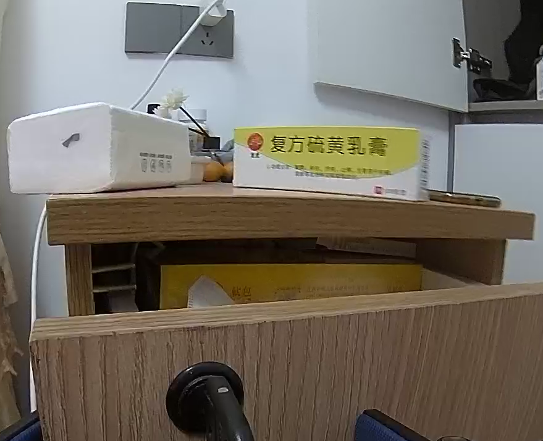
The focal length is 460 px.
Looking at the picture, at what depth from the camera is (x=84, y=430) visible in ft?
0.34

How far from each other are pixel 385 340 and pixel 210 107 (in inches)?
23.94

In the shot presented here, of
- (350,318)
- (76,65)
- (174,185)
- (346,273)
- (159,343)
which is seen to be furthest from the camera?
(76,65)

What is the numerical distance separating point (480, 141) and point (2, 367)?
0.85 m

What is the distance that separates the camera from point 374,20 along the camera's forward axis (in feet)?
2.53

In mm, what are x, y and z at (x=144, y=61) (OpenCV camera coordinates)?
(-182, -246, 650)

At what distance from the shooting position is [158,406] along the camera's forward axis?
112 millimetres

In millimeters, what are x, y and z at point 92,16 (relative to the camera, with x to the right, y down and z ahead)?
(-254, -317, 610)

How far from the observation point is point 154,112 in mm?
606

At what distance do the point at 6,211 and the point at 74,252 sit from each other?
1.400ft

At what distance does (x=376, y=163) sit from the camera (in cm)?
32.3

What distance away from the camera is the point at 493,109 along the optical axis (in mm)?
799

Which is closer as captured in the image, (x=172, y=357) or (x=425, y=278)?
(x=172, y=357)

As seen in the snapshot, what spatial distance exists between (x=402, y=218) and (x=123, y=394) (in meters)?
0.24

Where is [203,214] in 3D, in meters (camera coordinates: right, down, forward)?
(-0.037, -0.003, 0.253)

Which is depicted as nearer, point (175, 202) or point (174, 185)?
point (175, 202)

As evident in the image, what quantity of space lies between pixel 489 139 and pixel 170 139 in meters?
0.66

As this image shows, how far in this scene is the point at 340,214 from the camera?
0.948 ft

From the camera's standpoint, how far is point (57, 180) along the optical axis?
0.27m

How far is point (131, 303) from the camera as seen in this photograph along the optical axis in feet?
0.93

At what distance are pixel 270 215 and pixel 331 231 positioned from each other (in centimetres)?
4.3

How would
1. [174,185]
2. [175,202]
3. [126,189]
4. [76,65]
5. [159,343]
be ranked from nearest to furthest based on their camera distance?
[159,343], [175,202], [126,189], [174,185], [76,65]

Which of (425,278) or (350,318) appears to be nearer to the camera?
(350,318)
